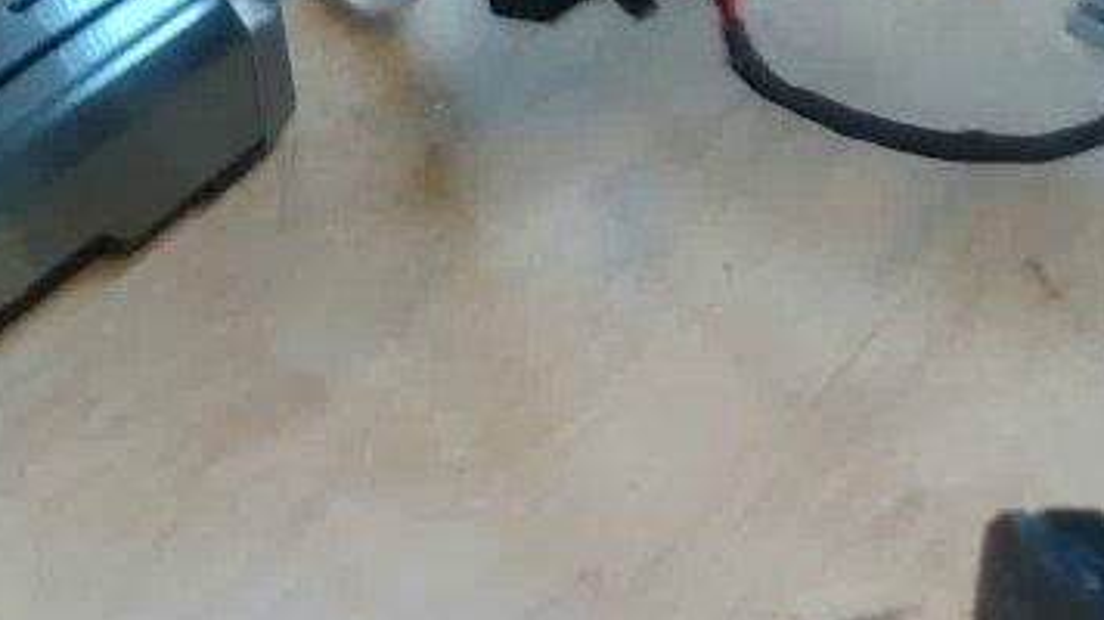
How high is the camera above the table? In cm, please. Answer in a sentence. The camera is 37.6 centimetres above the table.
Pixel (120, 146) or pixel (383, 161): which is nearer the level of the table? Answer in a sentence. The one that's lower is pixel (383, 161).
